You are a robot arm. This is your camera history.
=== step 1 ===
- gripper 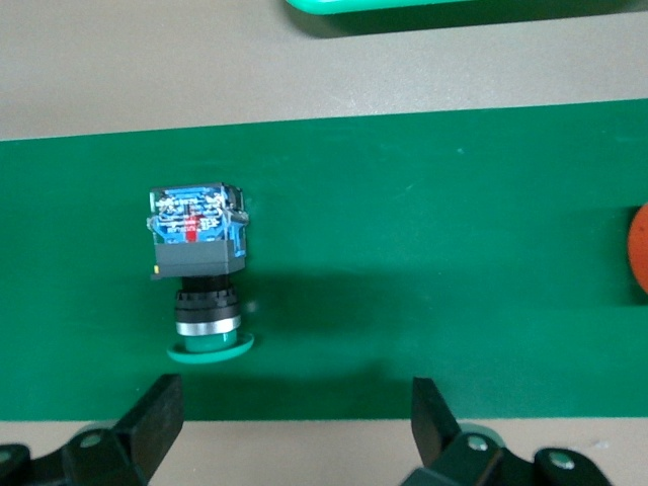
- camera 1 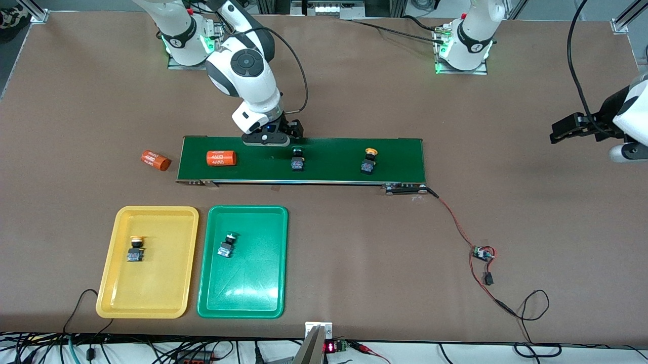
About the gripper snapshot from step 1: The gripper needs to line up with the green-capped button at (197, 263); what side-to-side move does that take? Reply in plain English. To be in line with the green-capped button at (197, 263), the fingertips should slide 0.046 m left.
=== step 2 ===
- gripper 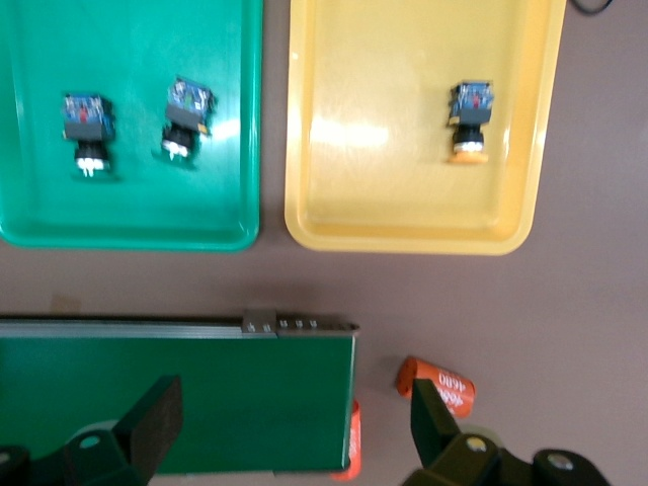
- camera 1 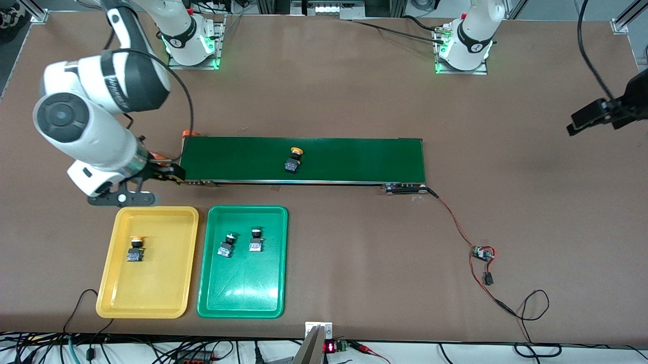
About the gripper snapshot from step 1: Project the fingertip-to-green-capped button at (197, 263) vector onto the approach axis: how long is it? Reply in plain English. For the fingertips to be even with the green-capped button at (197, 263), the arm must advance 0.015 m.
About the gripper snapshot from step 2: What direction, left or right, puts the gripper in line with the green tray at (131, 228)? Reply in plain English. To bring the tool in line with the green tray at (131, 228), nudge it left.
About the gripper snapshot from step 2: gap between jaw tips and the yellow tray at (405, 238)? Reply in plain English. Distance from the fingertips to the yellow tray at (405, 238): 0.277 m.
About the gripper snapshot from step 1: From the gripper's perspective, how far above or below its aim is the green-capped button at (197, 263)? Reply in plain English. The end-effector-frame vertical offset from the gripper line to the green-capped button at (197, 263) comes out to 0.050 m up.
